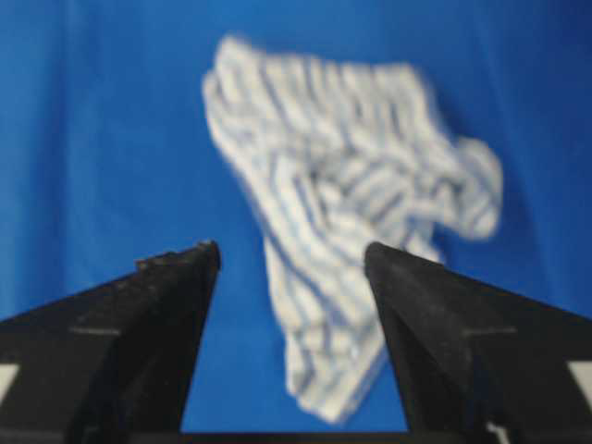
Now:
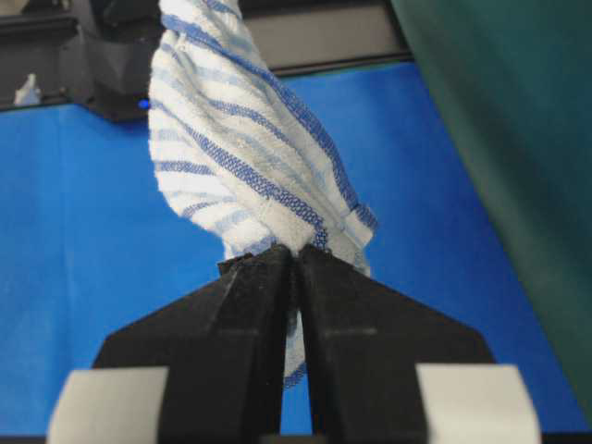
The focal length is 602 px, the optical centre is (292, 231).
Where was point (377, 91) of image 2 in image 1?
out of view
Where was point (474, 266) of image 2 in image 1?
out of view
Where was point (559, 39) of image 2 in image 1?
out of view
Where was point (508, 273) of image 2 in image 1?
out of view
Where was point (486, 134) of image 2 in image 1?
out of view
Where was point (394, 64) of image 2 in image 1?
out of view
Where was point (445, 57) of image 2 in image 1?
out of view
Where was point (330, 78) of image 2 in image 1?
out of view
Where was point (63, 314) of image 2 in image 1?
[52, 36]
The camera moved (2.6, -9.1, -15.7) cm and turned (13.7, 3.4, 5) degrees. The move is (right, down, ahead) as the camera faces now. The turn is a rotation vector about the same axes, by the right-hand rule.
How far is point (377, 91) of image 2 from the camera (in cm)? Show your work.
Match in image 1: out of view, so can't triangulate
Estimated depth ≈ 71.0 cm
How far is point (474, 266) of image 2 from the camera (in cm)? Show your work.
Match in image 1: out of view, so can't triangulate
Estimated depth ≈ 58.3 cm
